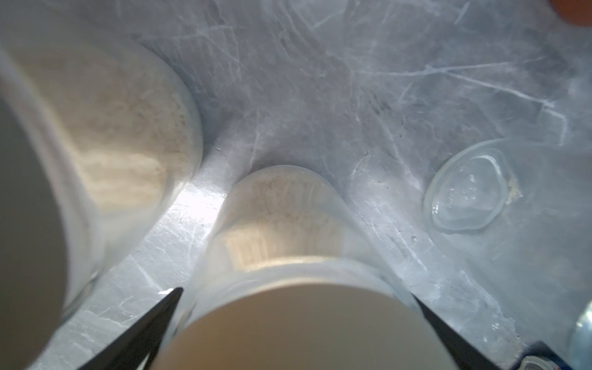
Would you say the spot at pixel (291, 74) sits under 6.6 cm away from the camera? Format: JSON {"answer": false}
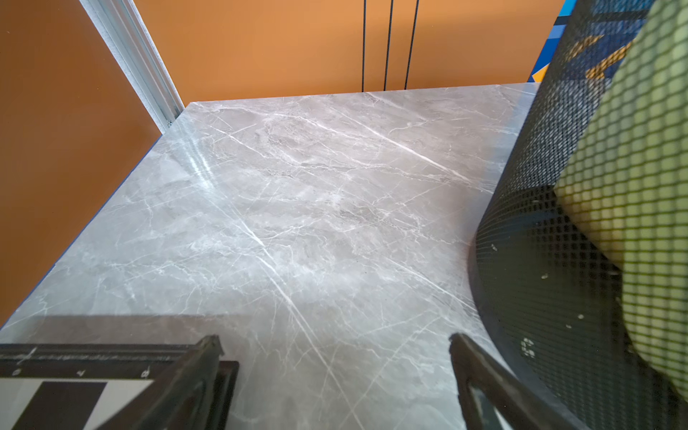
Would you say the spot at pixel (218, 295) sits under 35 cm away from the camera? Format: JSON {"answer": true}
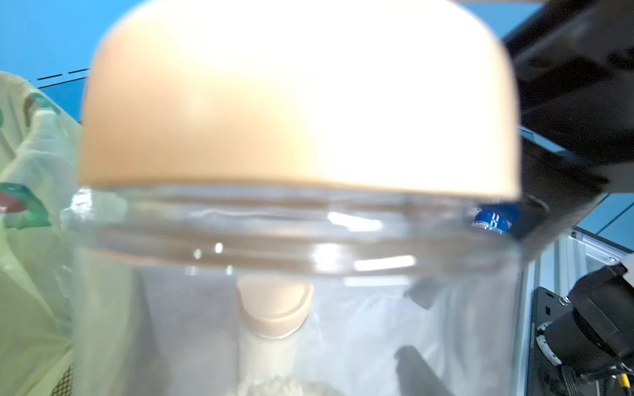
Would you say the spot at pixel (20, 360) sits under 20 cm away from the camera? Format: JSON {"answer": true}
